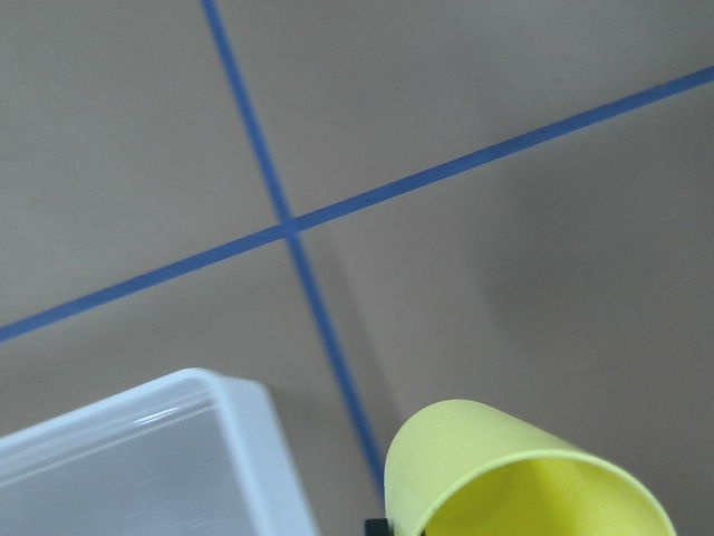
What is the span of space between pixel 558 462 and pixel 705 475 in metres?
0.166

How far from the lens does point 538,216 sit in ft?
1.106

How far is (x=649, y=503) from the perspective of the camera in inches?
6.79

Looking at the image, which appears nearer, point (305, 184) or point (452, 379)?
point (452, 379)

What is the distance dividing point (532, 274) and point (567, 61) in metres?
0.149

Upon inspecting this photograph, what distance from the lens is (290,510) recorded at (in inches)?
11.80

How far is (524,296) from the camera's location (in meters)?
0.329

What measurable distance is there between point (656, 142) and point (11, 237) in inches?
17.46

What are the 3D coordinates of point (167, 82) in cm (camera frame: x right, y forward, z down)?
(-13.6, 37.3, -13.6)

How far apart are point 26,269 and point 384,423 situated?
26.7 centimetres

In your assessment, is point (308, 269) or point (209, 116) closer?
point (308, 269)

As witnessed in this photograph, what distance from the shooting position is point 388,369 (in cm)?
32.9

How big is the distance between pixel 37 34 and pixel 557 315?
42.5 centimetres

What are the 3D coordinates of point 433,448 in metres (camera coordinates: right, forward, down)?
(0.025, 0.172, 0.059)

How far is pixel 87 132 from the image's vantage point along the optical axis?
37.2cm

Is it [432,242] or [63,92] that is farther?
[63,92]

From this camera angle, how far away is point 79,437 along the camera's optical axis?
0.334 m

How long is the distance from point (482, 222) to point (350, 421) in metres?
0.153

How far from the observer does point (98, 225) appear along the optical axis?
0.360m

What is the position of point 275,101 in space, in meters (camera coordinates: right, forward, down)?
(-0.058, 0.364, -0.119)

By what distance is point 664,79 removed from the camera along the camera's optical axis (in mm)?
345
